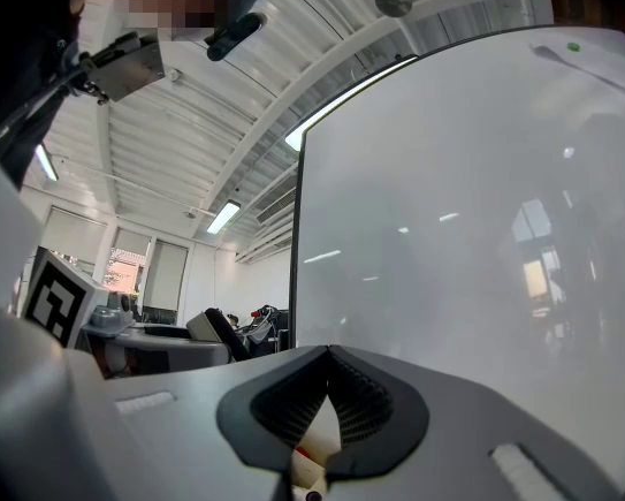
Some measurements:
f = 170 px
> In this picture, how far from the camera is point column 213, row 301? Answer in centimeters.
about 384.7 centimeters
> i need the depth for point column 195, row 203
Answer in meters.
about 2.720 meters
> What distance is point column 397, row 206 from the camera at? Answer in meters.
about 0.218 meters
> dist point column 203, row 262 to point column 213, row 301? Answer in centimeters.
about 98.6 centimeters
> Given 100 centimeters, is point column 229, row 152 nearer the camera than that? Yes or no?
no
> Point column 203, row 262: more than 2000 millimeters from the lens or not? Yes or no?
yes
